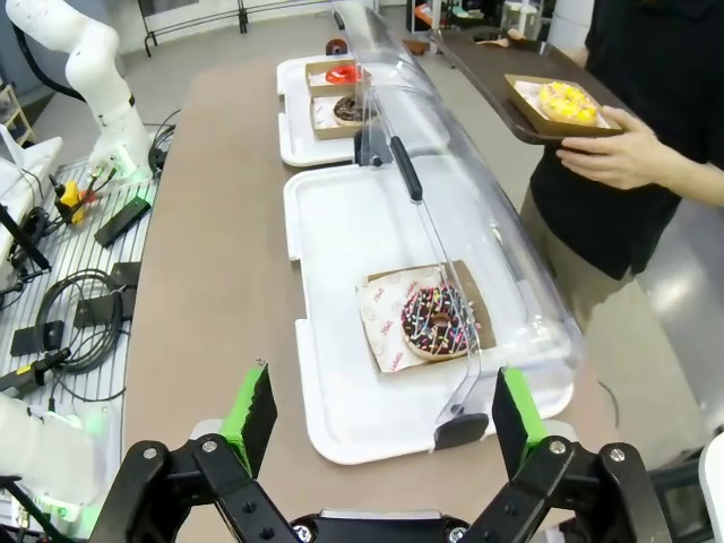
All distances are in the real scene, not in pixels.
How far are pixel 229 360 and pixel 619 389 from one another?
1533 millimetres

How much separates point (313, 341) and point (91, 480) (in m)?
0.439

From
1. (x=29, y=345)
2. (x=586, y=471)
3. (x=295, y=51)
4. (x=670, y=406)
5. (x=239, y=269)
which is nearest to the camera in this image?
(x=586, y=471)

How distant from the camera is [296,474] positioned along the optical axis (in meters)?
0.410

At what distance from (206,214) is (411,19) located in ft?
11.048

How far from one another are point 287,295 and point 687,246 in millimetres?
2345

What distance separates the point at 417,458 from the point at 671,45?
646 millimetres

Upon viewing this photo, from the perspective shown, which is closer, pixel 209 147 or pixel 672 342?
pixel 209 147

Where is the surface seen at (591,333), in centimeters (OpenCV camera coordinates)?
(95.9, 21.9, 154.2)

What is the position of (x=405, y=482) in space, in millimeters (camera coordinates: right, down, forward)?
(45, 215, 402)

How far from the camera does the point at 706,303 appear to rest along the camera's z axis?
5.264 feet

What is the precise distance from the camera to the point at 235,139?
0.773 metres

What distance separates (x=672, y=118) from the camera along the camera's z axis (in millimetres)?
451

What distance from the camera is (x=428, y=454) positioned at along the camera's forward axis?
42.1 centimetres

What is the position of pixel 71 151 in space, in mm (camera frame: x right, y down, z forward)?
(-2075, -926, 2309)

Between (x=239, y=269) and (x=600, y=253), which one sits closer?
(x=239, y=269)

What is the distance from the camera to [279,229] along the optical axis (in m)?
0.623

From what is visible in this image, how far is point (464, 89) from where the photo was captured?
260.9 cm

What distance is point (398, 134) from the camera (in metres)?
0.465

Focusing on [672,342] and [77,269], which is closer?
[77,269]

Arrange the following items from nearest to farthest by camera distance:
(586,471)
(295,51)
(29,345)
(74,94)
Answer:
(586,471) < (29,345) < (74,94) < (295,51)

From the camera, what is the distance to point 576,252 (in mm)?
765

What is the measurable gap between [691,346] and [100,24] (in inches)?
97.62
